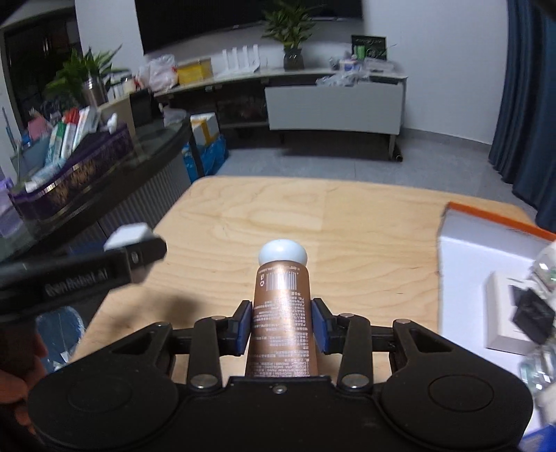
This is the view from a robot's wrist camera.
What's the camera's distance to point <468, 88>? -> Approximately 1028 millimeters
Assess if point <465, 302> is at a larger distance from the camera than point <406, 92>. (Y/N) -> N
Is point <250, 426> further back in the scene than point <297, 340>? (Y/N) -> N
How far is point <297, 340> from point <250, 426>? -> Approximately 68 millimeters
From the camera's point of view, which is nearer: point <230, 295> or point <290, 56>? -> Point <230, 295>
Any idea how far point <406, 92> is from point <230, 295>? -> Approximately 1576 millimeters
How far off is point <465, 302> from point <468, 88>? -> Approximately 1602 millimeters
